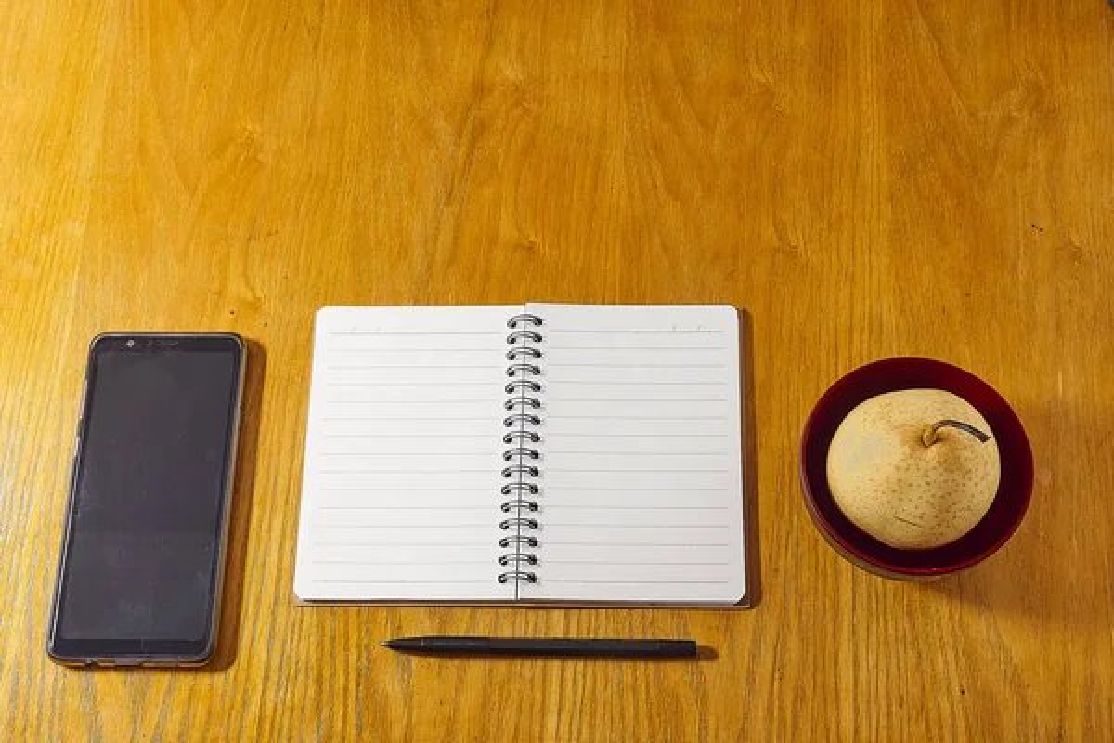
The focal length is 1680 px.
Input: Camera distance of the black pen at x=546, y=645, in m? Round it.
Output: 0.78
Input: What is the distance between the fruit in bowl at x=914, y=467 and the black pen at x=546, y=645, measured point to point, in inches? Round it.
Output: 7
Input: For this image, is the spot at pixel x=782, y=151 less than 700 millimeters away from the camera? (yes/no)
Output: no
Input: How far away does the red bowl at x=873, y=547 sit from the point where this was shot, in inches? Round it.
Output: 30
